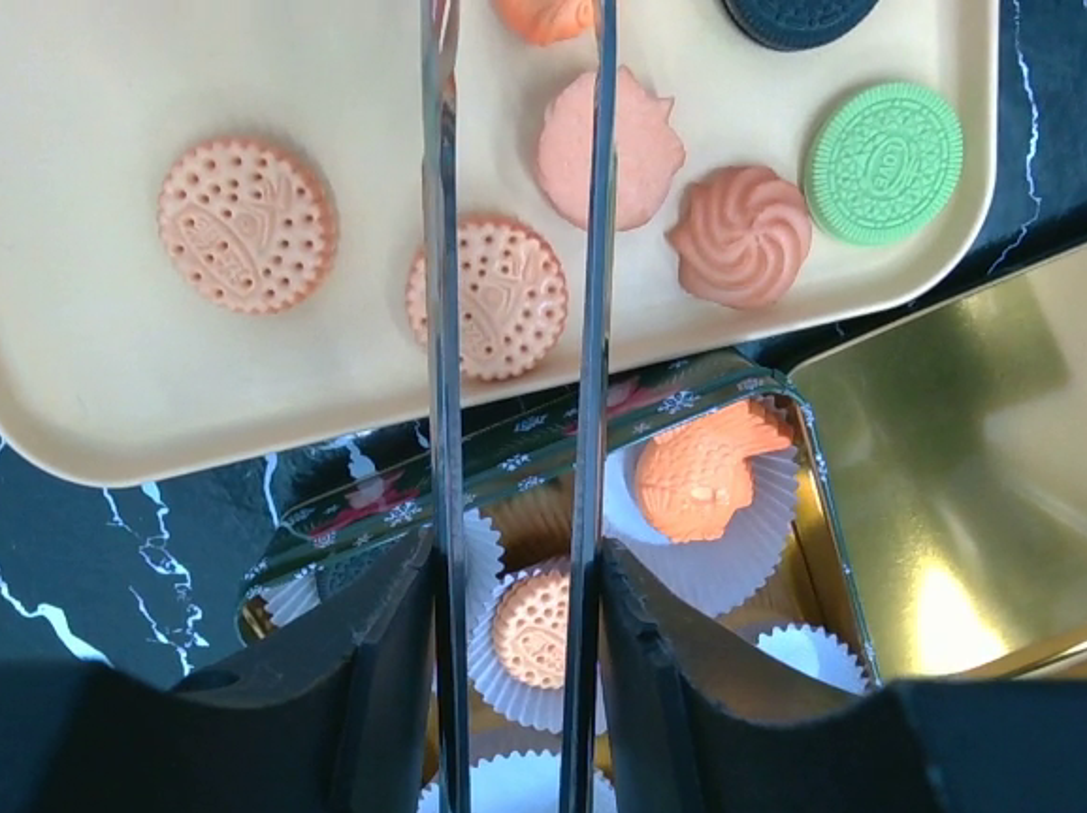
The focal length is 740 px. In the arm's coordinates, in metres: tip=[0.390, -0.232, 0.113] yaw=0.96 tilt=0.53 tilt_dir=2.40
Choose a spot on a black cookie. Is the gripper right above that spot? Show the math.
Black cookie: pixel (792, 36)
Spot straight below the gripper: (505, 460)
Gap right in the image ~ 0.077 m
Gap up in the image ~ 0.110 m
Image right, in the arm's axes = (cos(yaw), sin(yaw)) = (cos(0.96), sin(0.96)) = (0.574, 0.819)
Image up, in the arm's axes = (-sin(yaw), cos(yaw)) = (-0.819, 0.574)
Move = gap right * image right + gap up * image up = 0.077 * (0.574, 0.819) + 0.110 * (-0.819, 0.574) = (-0.046, 0.126) m
New position = tip + move = (0.390, -0.232) + (-0.046, 0.126) = (0.344, -0.106) m
Distance to move = sqrt((-0.046)**2 + 0.126**2) = 0.134 m
Lined up (within 0.02 m)? 0.134 >= 0.02, so no
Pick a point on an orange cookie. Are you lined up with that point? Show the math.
Orange cookie: pixel (247, 217)
Spot straight below the gripper: (505, 460)
Gap right in the image ~ -0.071 m
Gap up in the image ~ 0.061 m
Image right, in the arm's axes = (cos(yaw), sin(yaw)) = (cos(0.96), sin(0.96)) = (0.574, 0.819)
Image up, in the arm's axes = (-sin(yaw), cos(yaw)) = (-0.819, 0.574)
Move = gap right * image right + gap up * image up = -0.071 * (0.574, 0.819) + 0.061 * (-0.819, 0.574) = (-0.091, -0.023) m
New position = tip + move = (0.390, -0.232) + (-0.091, -0.023) = (0.299, -0.255) m
Distance to move = sqrt((-0.091)**2 + (-0.023)**2) = 0.094 m
Lined up (within 0.02 m)? 0.094 >= 0.02, so no
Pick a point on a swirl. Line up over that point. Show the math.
Swirl: pixel (741, 236)
Spot straight below the gripper: (505, 460)
Gap right in the image ~ 0.069 m
Gap up in the image ~ 0.059 m
Image right, in the arm's axes = (cos(yaw), sin(yaw)) = (cos(0.96), sin(0.96)) = (0.574, 0.819)
Image up, in the arm's axes = (-sin(yaw), cos(yaw)) = (-0.819, 0.574)
Move = gap right * image right + gap up * image up = 0.069 * (0.574, 0.819) + 0.059 * (-0.819, 0.574) = (-0.009, 0.090) m
New position = tip + move = (0.390, -0.232) + (-0.009, 0.090) = (0.381, -0.142) m
Distance to move = sqrt((-0.009)**2 + 0.090**2) = 0.090 m
Lined up before the move (within 0.02 m)? 0.090 >= 0.02, so no
